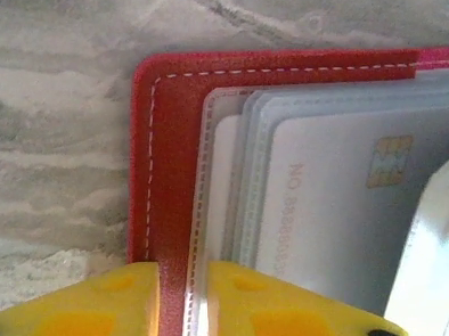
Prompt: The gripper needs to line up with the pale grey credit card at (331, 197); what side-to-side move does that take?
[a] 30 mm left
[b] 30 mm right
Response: [b]

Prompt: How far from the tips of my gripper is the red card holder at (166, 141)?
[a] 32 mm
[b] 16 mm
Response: [a]

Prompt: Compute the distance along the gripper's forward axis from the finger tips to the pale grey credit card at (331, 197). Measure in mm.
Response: 7 mm

